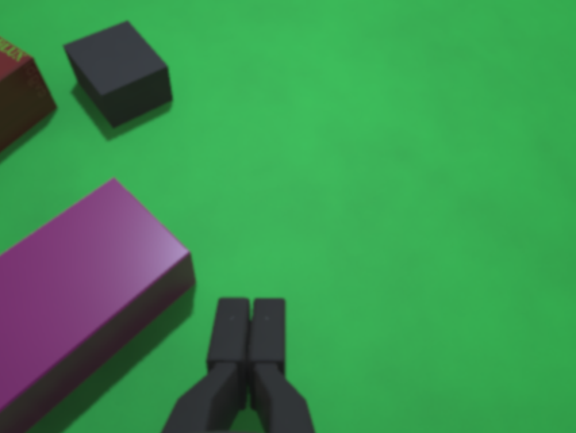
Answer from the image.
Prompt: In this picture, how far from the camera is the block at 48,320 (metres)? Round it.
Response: The depth is 0.13 metres.

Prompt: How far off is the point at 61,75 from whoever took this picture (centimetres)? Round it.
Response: Its depth is about 22 centimetres.

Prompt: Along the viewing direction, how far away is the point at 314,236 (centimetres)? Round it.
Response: Estimated at 19 centimetres.

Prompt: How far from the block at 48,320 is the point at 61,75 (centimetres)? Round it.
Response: Just about 14 centimetres.

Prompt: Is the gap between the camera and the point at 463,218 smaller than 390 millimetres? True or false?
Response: True

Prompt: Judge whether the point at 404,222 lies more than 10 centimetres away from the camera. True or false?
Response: True

